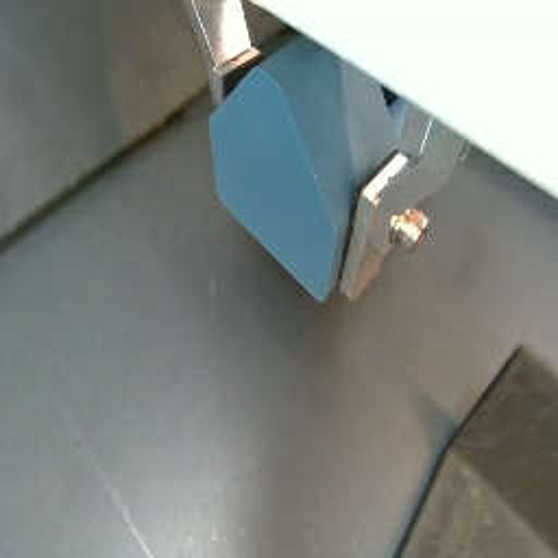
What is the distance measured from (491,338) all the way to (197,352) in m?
0.14

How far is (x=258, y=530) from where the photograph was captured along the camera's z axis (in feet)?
0.43

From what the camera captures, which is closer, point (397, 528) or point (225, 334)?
point (397, 528)

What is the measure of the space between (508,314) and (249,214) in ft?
0.45

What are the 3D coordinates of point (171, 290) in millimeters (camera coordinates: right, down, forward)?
(-51, 4, 172)

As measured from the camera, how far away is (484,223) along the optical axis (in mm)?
196

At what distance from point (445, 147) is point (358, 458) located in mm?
97

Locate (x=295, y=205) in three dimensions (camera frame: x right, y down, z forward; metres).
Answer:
(0.008, -0.021, 0.126)

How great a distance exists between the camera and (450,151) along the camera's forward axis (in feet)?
0.31

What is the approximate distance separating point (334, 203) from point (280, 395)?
0.07 meters

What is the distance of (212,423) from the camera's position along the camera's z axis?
0.15m

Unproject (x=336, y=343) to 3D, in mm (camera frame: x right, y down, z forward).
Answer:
(31, 22, 163)

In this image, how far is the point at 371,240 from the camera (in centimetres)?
11.5

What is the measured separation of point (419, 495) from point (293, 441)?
0.174 ft

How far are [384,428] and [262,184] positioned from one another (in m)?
0.09

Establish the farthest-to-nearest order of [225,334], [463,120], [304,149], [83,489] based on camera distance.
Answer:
[225,334] > [83,489] > [304,149] > [463,120]

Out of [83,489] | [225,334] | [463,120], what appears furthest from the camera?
[225,334]

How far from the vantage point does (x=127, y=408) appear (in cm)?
14.7

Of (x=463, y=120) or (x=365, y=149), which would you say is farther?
(x=365, y=149)

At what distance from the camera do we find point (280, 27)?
25.5 cm

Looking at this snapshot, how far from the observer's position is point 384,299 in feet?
0.57

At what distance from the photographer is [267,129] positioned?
4.81 inches

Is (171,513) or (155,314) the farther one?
(155,314)
